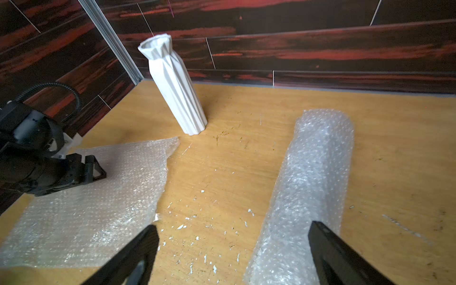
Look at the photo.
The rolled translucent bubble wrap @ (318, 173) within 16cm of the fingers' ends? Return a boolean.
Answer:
false
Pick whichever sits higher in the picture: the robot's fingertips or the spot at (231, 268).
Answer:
the robot's fingertips
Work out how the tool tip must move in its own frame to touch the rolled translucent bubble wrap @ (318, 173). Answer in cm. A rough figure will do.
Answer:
13cm right, then 6cm down, then 14cm forward
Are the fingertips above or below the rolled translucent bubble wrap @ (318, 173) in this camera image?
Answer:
below
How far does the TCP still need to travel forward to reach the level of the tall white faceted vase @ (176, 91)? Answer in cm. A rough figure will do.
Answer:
33cm
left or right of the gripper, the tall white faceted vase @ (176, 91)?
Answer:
left
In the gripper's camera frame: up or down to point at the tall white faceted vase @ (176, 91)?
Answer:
up
